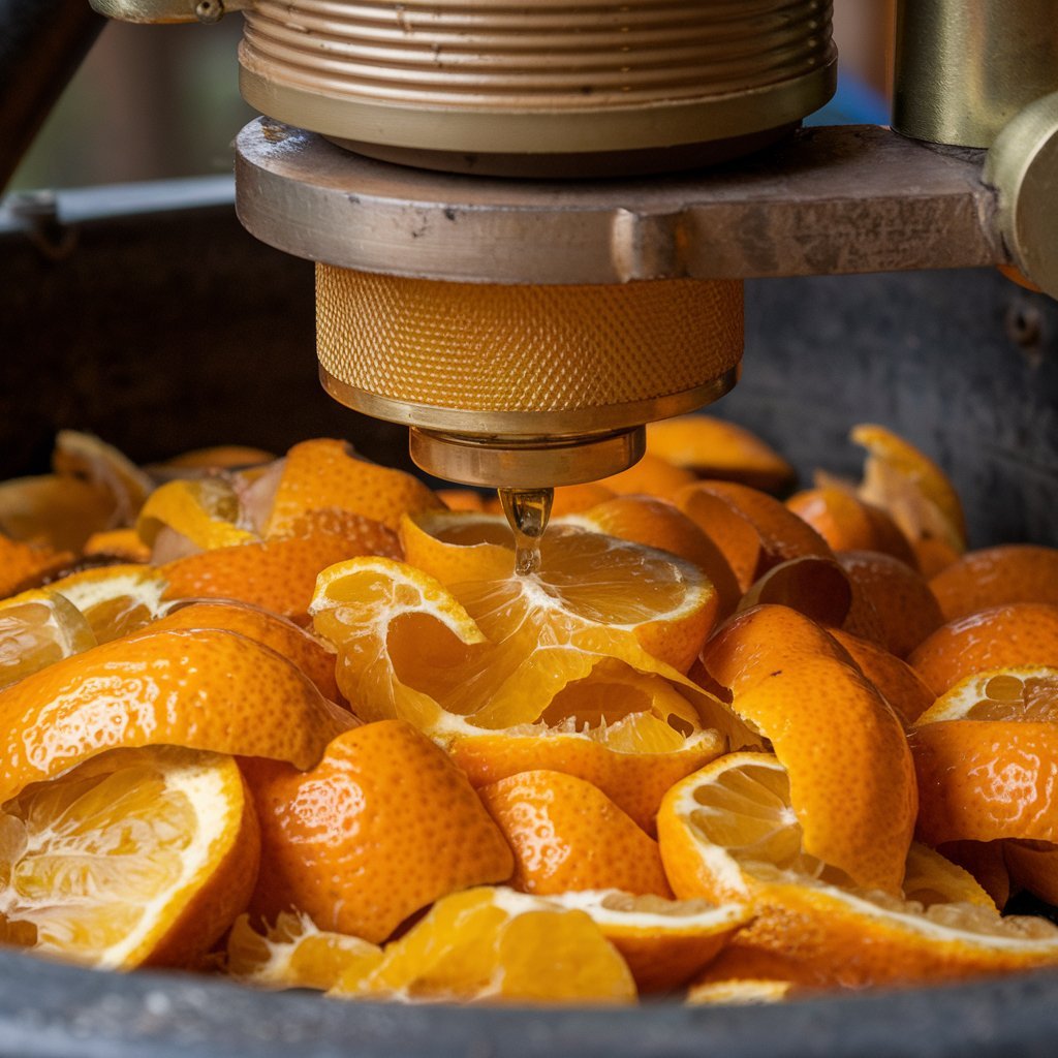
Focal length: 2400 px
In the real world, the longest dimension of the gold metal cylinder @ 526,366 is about 8 cm.
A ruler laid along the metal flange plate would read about 14 cm.
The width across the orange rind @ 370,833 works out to 4 cm.
